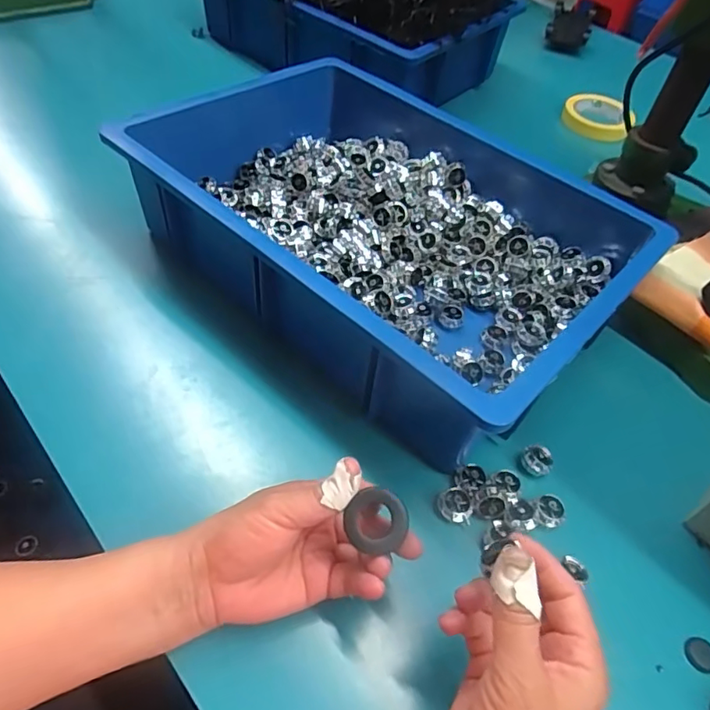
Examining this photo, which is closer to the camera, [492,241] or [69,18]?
[492,241]

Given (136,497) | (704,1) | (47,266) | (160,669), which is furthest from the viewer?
(47,266)

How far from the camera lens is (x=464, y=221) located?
0.589 meters

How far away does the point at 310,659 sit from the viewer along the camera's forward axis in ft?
1.118

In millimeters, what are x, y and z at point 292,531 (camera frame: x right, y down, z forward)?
(-36, 103, 316)

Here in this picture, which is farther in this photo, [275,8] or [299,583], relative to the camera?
[275,8]

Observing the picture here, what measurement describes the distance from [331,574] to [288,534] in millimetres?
43

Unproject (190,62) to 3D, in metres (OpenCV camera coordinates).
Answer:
(-0.305, -0.542, 1.004)

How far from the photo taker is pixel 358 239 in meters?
0.544

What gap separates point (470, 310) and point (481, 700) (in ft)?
1.179

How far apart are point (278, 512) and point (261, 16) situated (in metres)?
0.860

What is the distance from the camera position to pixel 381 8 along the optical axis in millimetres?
768

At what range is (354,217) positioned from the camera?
56.5 cm

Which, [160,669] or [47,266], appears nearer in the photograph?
[160,669]

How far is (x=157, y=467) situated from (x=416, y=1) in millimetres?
729

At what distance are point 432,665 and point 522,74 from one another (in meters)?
1.056

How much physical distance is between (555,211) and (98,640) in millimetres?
550

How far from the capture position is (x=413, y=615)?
367 millimetres

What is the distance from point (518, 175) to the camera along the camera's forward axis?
1.924 ft

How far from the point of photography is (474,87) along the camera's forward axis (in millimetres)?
949

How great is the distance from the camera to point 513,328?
52.0 cm

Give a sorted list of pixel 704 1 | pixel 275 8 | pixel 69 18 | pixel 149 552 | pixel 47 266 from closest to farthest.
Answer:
1. pixel 149 552
2. pixel 704 1
3. pixel 275 8
4. pixel 69 18
5. pixel 47 266

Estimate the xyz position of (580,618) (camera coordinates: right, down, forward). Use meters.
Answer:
(0.118, 0.138, 0.283)
